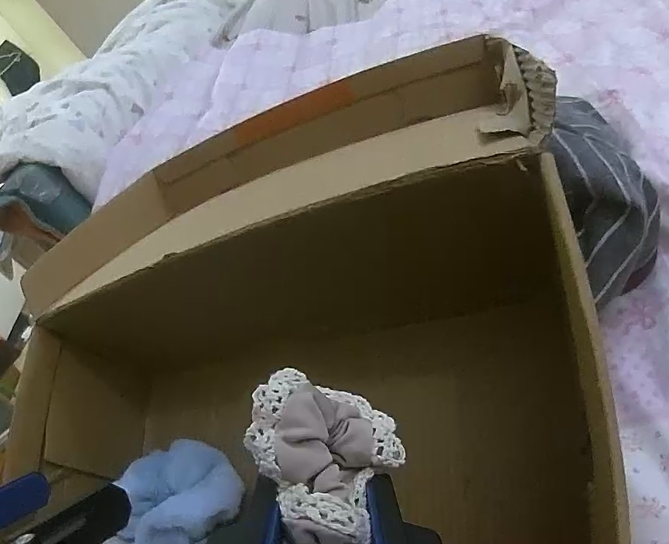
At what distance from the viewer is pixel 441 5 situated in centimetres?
64.5

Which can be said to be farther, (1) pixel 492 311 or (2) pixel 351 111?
(2) pixel 351 111

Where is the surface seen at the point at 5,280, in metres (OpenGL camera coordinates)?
(-1.884, 0.047, -2.276)

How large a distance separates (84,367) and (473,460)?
235mm

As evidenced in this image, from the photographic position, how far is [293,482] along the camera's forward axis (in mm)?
108

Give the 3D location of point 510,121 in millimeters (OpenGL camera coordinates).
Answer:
(68, 62, -174)

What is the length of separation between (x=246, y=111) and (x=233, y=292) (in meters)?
0.480

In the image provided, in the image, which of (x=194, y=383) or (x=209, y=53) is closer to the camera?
(x=194, y=383)

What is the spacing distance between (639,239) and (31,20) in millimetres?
3908

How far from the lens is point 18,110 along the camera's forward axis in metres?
0.674

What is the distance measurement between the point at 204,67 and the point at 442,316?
0.699 m

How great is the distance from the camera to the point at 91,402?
0.869ft

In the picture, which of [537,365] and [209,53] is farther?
[209,53]

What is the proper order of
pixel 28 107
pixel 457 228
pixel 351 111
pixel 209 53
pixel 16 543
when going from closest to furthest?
pixel 16 543 → pixel 457 228 → pixel 351 111 → pixel 28 107 → pixel 209 53

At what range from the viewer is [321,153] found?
344 mm

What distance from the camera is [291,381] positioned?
0.408ft

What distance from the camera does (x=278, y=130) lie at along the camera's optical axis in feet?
1.136

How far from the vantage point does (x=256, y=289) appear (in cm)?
22.0

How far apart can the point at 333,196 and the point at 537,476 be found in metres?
0.143

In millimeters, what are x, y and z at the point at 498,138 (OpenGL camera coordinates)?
(59, 51, -163)

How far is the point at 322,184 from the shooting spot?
0.655 ft

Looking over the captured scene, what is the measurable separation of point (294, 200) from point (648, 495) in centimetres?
19.6

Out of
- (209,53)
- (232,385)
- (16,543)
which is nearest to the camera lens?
(16,543)
